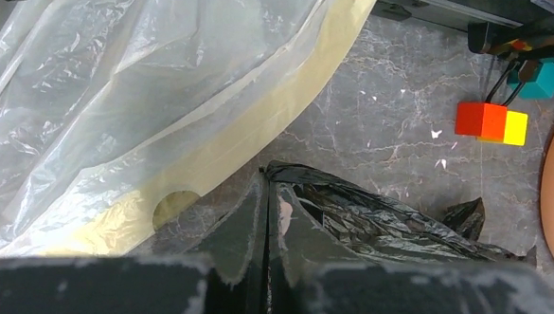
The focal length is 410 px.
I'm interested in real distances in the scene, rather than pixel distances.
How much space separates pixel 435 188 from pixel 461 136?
0.049 m

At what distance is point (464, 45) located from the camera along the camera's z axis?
320mm

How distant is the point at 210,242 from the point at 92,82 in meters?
0.148

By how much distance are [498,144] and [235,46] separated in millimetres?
248

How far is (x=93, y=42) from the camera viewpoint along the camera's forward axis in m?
0.201

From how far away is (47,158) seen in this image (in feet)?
0.607

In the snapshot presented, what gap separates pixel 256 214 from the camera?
0.103 meters

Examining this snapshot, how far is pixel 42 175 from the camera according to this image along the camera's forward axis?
18.6 cm

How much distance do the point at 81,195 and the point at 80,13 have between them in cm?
9.1

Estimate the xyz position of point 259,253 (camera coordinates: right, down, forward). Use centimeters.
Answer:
(-0.4, 1.9, 8.1)

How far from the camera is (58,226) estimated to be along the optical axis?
206mm

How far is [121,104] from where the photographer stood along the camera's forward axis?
0.199 metres

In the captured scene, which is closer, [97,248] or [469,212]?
[97,248]

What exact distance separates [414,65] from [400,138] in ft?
0.181

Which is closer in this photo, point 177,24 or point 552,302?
point 552,302

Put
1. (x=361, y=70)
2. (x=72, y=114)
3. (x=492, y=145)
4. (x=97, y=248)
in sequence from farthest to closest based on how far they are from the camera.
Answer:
(x=492, y=145), (x=361, y=70), (x=97, y=248), (x=72, y=114)

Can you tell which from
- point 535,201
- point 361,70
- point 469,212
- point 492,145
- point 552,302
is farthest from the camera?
point 535,201

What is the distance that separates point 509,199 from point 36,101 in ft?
1.204

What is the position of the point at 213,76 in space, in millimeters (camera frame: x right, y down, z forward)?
(-36, -46, 229)

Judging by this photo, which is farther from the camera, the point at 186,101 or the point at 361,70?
the point at 361,70

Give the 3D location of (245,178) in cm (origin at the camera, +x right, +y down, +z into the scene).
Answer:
(-1.9, 1.3, 25.3)

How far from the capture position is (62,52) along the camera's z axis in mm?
196

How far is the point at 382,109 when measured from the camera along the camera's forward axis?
0.291 meters
